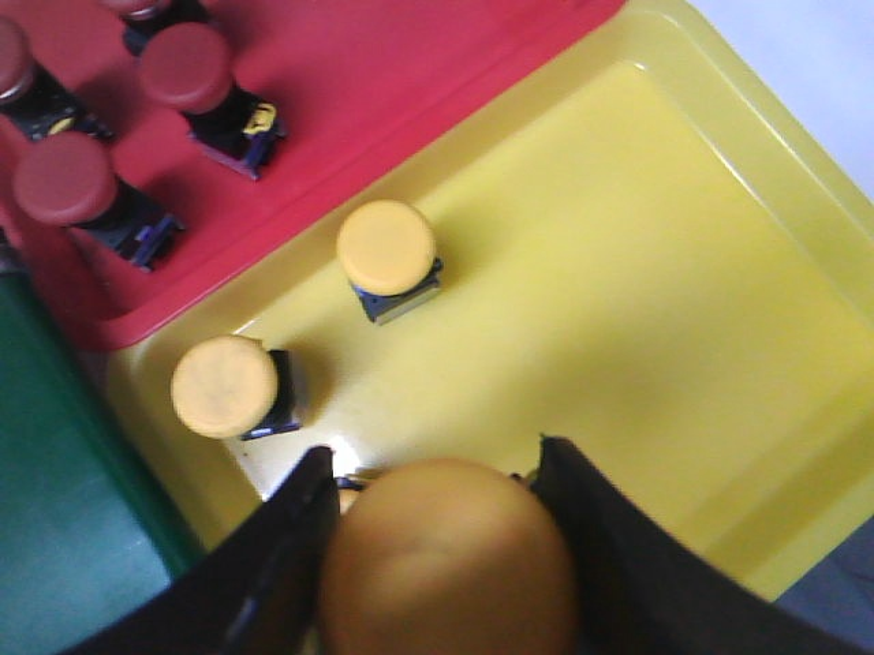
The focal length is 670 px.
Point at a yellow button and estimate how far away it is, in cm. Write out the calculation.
Position in the image: (387, 246)
Opposite edges: (365, 204), (408, 290)
Apparent size = sqrt((408 - 365)^2 + (290 - 204)^2) = 96 px
Actual size: about 3.8 cm
Distance from the camera = focal length * actual size / apparent size = 670 * 3.8 / 96 = 26.5 cm
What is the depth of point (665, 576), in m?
0.072
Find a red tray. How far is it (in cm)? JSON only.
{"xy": [369, 78], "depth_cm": 35.4}
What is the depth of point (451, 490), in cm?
9.5
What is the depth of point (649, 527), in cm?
8.3
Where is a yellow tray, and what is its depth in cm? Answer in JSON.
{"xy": [657, 296], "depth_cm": 32.7}
